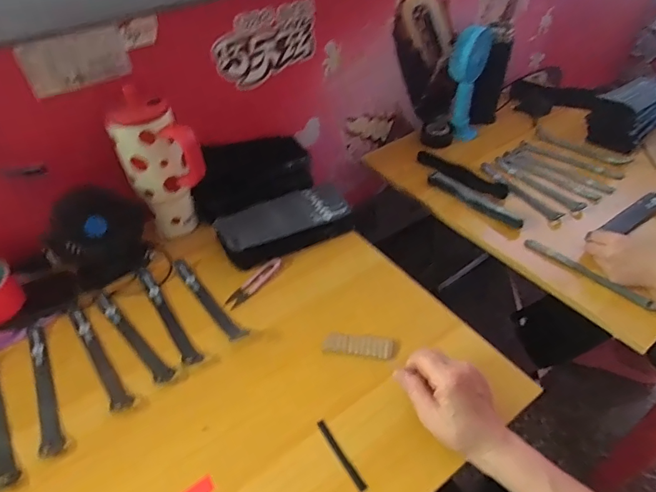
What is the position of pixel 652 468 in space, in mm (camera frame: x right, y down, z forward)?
(721, 495, 976)

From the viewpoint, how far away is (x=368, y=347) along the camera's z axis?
551 millimetres

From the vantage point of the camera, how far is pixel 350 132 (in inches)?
36.95

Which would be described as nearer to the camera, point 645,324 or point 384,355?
point 384,355

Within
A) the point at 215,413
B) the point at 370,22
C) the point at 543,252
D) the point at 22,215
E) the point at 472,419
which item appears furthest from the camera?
the point at 370,22

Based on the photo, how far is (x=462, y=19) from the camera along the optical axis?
35.79 inches

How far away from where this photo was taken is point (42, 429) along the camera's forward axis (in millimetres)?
497

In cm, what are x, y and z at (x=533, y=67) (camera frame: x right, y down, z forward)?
(52.8, -45.8, 112.8)

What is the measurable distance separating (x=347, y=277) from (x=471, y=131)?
517mm

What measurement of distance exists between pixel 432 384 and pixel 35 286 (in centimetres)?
58.3

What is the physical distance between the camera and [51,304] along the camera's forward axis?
0.629m

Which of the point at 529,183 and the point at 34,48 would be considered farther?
the point at 529,183

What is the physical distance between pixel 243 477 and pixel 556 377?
101.8 cm

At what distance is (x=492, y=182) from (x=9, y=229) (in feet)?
2.744

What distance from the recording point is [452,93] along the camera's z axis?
3.136 feet

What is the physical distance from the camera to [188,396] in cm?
52.5

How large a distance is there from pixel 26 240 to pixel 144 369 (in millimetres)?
295

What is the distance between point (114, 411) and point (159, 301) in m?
0.164

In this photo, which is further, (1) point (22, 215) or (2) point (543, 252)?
(2) point (543, 252)

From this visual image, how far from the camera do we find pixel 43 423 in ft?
1.651

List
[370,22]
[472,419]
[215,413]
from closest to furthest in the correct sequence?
[472,419] < [215,413] < [370,22]

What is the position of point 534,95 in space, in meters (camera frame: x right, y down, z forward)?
(0.490, -0.358, 1.042)

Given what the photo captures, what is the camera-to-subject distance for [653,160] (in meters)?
0.899
